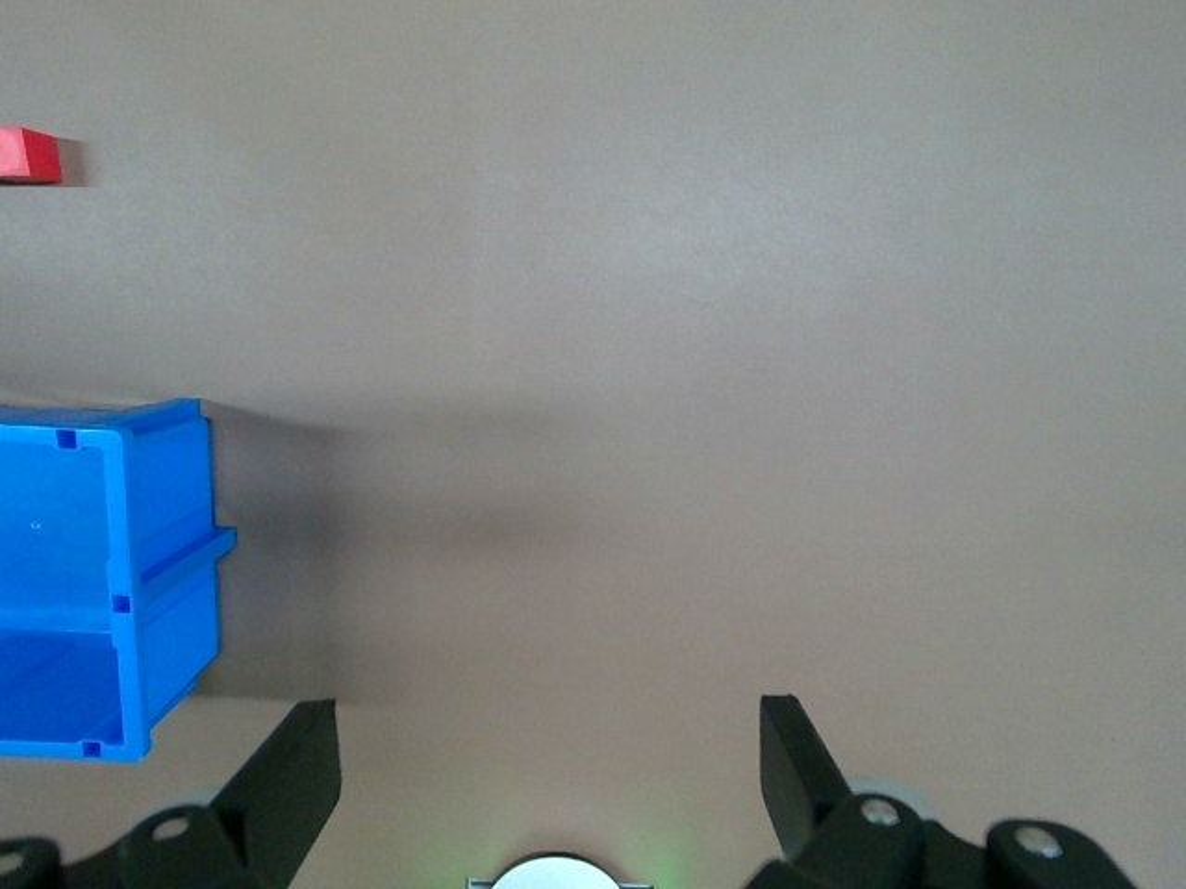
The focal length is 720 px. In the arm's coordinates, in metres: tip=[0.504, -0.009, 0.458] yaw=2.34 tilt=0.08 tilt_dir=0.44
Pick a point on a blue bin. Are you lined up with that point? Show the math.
Blue bin: at (113, 545)
Spot straight below the gripper: (592, 416)
Offset right in the picture: about -0.321 m
Offset up in the picture: about -0.062 m
Picture right, in the arm's axes = (cos(yaw), sin(yaw)) = (cos(2.34), sin(2.34)) = (-0.696, 0.718)
Picture up, in the arm's axes = (-sin(yaw), cos(yaw)) = (-0.718, -0.696)
Move = offset right * picture right + offset up * picture up = -0.321 * (-0.696, 0.718) + (-0.062) * (-0.718, -0.696) = (0.268, -0.187) m
New position = tip + move = (0.504, -0.009) + (0.268, -0.187) = (0.772, -0.196) m
Length of the move = sqrt(0.268^2 + (-0.187)^2) = 0.327 m
Lined up (within 0.02 m)? 0.327 >= 0.02, so no
